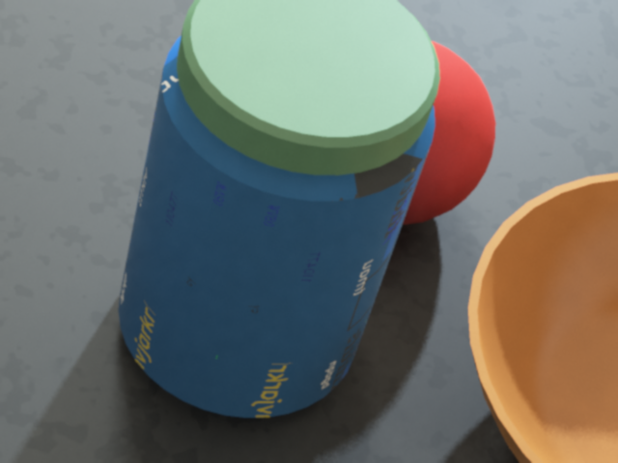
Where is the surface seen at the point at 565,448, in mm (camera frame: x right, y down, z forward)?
(83, 70, 583)

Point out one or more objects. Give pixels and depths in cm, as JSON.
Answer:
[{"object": "jar", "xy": [274, 196], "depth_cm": 48.8}]

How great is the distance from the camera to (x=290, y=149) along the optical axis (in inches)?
18.83

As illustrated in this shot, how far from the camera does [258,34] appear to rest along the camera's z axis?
19.61 inches

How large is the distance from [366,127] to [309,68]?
25 mm

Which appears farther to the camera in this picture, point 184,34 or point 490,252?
point 490,252

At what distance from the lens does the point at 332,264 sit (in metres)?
0.513

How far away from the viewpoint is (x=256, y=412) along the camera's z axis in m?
0.563

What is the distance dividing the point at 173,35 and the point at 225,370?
0.179m

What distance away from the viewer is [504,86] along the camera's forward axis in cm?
69.9

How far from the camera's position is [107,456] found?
0.552 metres

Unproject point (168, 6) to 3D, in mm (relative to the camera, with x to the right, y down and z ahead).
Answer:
(-54, -87, 691)

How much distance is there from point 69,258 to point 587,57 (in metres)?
0.239

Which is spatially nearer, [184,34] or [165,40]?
[184,34]

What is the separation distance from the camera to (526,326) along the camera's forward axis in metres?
0.598

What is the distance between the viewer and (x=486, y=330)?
571mm

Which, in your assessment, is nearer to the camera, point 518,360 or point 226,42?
point 226,42

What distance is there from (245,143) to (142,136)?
6.58 inches
